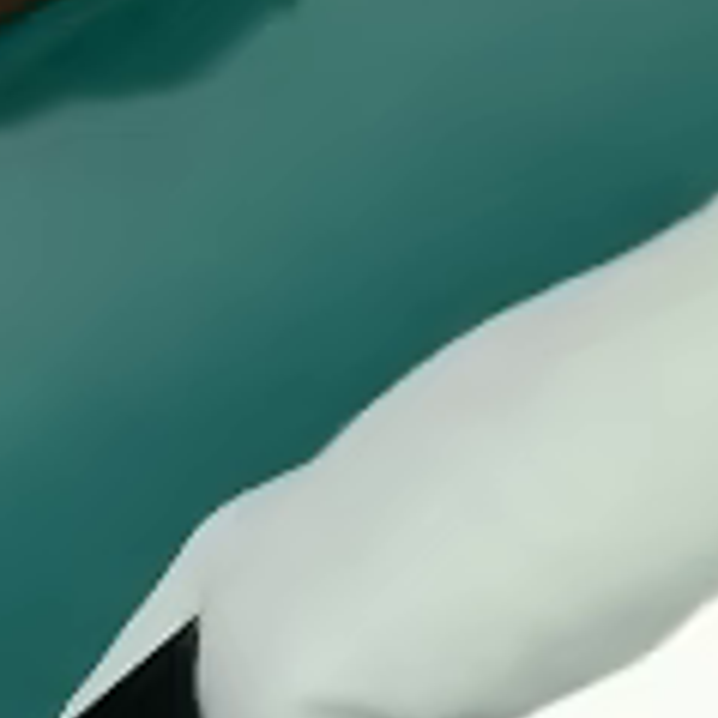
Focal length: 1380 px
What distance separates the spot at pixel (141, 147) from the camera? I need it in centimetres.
Roughly 54cm.
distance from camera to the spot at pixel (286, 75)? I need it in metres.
The spot at pixel (286, 75) sits about 0.53m away.
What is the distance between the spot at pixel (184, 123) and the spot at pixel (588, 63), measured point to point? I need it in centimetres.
I get 15cm.
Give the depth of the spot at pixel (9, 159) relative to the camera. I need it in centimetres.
The spot at pixel (9, 159) sits about 55cm away.
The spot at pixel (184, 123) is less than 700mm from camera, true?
Yes
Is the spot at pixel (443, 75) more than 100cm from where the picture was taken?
No
